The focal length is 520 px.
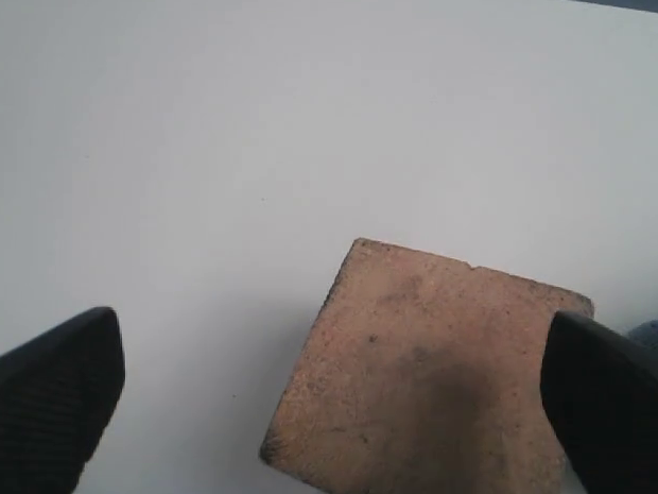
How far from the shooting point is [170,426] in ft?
0.782

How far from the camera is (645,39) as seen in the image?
28.9cm

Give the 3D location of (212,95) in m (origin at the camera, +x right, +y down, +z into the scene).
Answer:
(-0.076, -0.099, 0.338)

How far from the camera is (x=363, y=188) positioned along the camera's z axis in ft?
0.921

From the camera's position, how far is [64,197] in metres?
0.319

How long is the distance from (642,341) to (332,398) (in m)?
0.131

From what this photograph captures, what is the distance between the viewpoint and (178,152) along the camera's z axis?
1.043 feet

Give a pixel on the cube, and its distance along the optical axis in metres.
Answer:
(421, 387), 0.143 metres

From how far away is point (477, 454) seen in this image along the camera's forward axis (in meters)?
0.133

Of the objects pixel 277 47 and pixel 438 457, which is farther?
pixel 277 47

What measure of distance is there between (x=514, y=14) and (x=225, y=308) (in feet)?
0.812

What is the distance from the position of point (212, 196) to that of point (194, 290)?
5.8 cm

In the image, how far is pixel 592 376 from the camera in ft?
0.336

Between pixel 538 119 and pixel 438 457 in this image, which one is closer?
pixel 438 457

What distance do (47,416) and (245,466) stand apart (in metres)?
0.145

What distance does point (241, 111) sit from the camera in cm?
32.6

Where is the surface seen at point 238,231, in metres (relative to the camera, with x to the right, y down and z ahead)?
(-0.049, -0.009, 0.281)

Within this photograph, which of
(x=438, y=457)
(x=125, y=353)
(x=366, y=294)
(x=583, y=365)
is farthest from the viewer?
(x=125, y=353)
